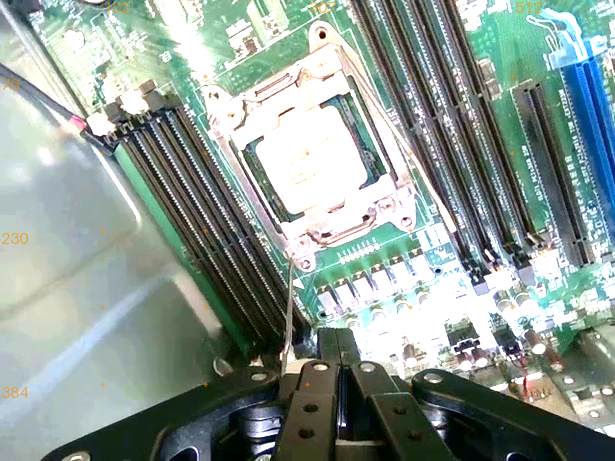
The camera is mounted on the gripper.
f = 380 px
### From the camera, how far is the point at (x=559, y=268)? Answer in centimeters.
18.9 cm

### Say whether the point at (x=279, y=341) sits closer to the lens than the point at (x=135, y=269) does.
no

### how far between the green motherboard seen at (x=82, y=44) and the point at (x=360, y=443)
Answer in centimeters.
20.4 cm

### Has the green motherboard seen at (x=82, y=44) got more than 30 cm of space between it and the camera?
no

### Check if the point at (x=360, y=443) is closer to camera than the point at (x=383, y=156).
yes

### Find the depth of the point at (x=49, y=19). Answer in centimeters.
17.5 cm

